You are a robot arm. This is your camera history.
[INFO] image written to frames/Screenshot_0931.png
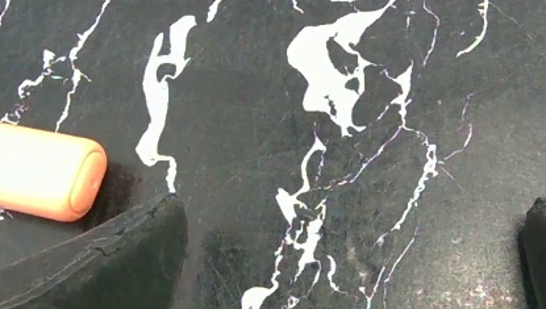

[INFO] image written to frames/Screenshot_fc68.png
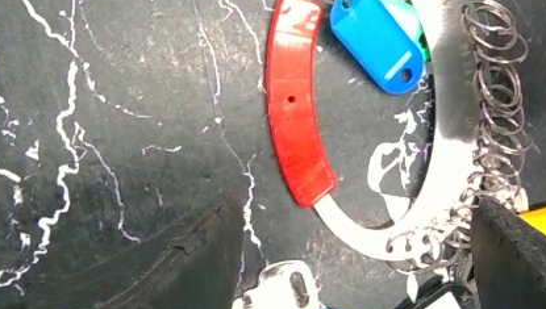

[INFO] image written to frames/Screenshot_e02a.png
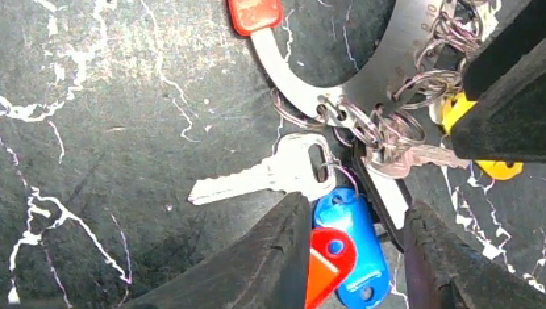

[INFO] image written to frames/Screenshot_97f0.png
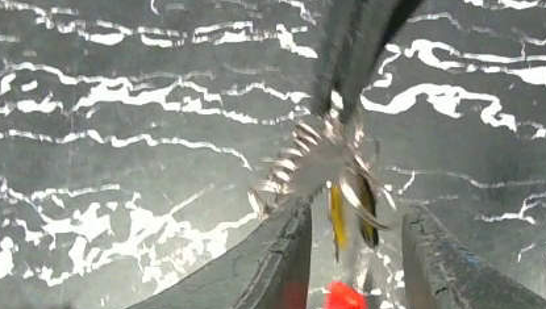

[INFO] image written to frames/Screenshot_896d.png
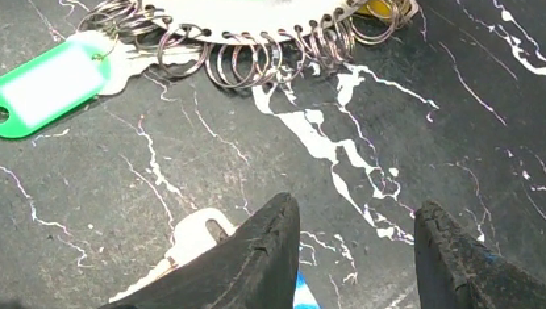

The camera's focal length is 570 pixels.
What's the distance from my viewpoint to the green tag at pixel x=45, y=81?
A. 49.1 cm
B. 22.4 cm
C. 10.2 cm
B. 22.4 cm
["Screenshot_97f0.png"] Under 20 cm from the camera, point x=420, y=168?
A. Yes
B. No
B. No
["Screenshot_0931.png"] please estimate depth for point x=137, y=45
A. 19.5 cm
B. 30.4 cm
A. 19.5 cm
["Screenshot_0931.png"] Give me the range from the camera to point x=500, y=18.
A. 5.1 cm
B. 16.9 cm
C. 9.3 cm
B. 16.9 cm
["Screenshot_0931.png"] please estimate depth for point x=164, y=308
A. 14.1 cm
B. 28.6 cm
A. 14.1 cm
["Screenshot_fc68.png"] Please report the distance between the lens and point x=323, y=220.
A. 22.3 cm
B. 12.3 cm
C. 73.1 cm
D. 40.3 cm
A. 22.3 cm
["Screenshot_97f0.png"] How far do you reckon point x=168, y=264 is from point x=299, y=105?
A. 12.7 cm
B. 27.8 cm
A. 12.7 cm
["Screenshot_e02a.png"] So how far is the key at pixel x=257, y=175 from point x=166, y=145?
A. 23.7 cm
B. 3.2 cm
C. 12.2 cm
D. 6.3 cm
B. 3.2 cm
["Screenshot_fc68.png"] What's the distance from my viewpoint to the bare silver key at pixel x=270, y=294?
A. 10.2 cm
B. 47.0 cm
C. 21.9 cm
C. 21.9 cm
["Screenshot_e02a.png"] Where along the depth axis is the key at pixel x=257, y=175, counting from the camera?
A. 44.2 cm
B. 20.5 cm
B. 20.5 cm
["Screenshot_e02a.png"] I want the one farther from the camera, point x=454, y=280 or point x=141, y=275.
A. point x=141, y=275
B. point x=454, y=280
A. point x=141, y=275
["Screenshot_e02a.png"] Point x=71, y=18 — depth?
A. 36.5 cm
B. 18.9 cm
B. 18.9 cm
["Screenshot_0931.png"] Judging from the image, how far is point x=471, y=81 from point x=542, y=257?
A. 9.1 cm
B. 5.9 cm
B. 5.9 cm
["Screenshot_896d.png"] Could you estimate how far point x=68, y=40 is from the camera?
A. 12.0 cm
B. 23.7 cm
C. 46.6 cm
B. 23.7 cm
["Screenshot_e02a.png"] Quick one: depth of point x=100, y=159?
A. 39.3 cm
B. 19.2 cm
B. 19.2 cm
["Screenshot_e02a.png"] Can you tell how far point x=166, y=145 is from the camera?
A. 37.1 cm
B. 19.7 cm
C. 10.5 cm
B. 19.7 cm
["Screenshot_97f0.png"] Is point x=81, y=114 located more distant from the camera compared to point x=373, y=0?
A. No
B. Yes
B. Yes
